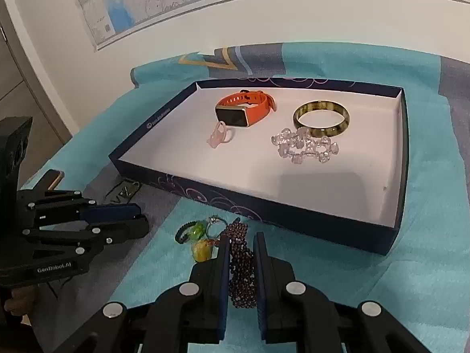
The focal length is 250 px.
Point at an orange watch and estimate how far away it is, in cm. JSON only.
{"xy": [232, 111], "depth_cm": 27.1}
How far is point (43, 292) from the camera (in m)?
0.182
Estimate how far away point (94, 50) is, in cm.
63.4
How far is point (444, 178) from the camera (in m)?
0.158
